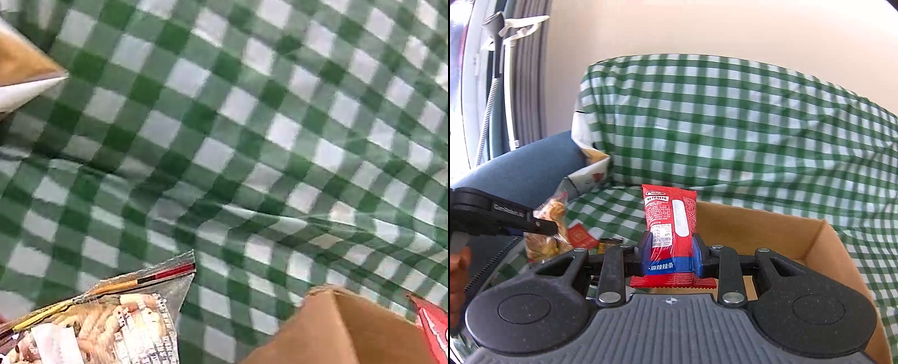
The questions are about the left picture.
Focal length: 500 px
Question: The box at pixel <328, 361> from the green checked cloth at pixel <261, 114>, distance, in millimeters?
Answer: 292 mm

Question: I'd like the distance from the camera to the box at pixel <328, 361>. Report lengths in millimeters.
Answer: 300 mm

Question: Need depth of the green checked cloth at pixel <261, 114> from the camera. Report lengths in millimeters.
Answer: 526 mm

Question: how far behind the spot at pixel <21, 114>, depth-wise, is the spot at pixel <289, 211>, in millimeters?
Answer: 101 mm

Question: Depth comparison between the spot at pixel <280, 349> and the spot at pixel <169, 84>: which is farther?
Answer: the spot at pixel <169, 84>

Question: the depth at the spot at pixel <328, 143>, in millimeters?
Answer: 563 mm

